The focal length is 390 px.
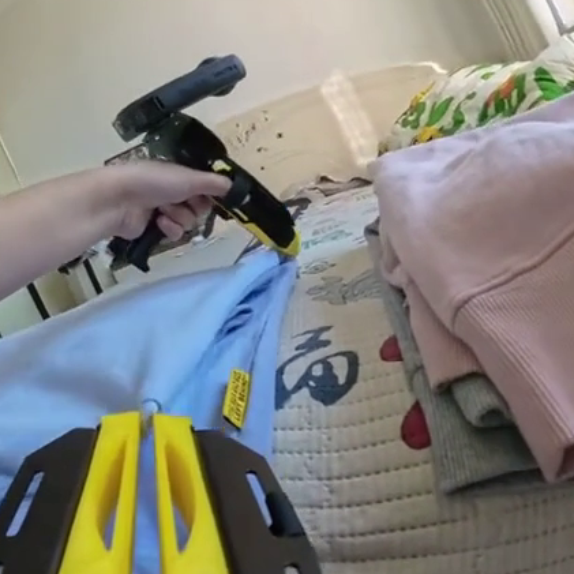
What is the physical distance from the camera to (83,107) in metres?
2.60

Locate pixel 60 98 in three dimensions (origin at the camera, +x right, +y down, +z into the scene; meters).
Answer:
(-1.530, -1.578, 2.574)

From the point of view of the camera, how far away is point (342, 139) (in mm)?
2419

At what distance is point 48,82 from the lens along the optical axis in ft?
8.30

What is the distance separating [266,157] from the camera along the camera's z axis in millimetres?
2500

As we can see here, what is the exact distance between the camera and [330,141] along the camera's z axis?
95.67 inches

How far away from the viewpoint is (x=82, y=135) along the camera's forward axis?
104.98 inches

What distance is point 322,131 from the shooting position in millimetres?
2434

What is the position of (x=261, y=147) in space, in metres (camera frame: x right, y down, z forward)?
(-0.117, -0.882, 2.504)

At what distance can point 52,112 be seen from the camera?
8.543 ft

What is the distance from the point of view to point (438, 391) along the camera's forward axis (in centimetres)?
18.2

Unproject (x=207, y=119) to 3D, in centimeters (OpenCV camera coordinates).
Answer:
(-44.5, -114.4, 257.2)
